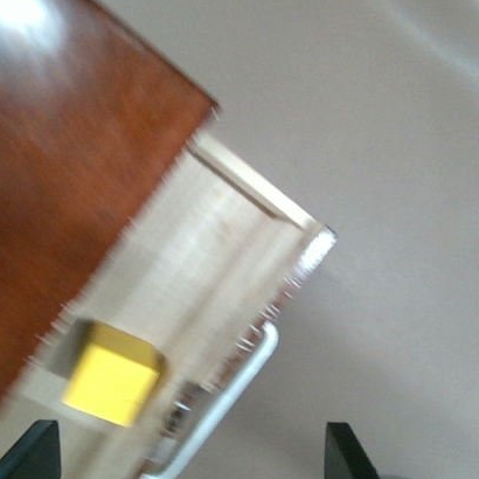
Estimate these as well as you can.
Operator: What distance separates the yellow block from the camera?
a: 16 centimetres b: 4 centimetres c: 8 centimetres d: 33 centimetres
Robot: d
Operator: 10 centimetres of clearance, enough for the yellow block?
a: Yes b: No
Robot: a
